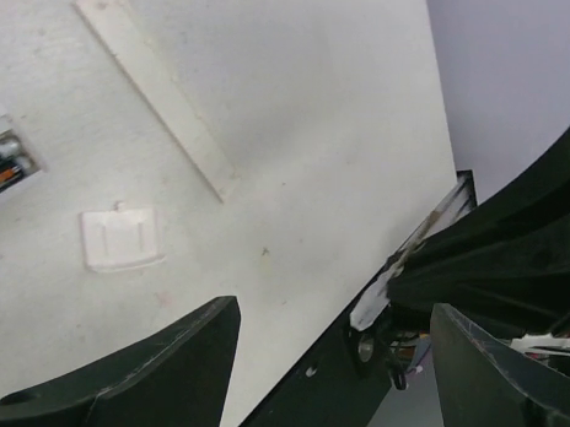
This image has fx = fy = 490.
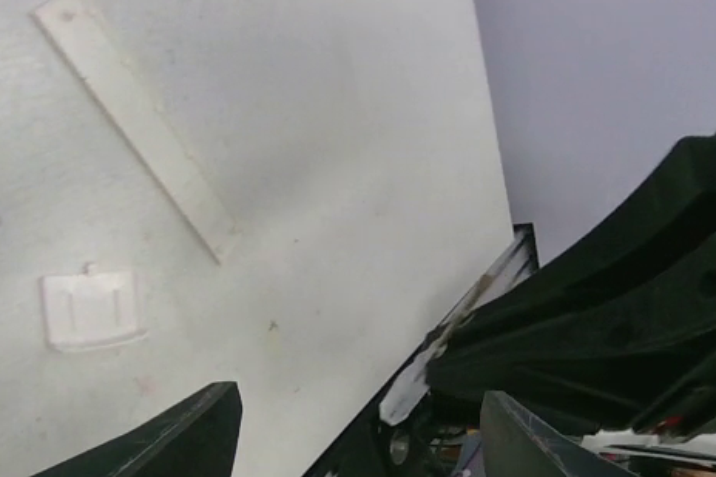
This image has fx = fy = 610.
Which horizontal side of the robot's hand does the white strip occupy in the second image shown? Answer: Left.
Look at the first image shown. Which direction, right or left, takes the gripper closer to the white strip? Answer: Left.
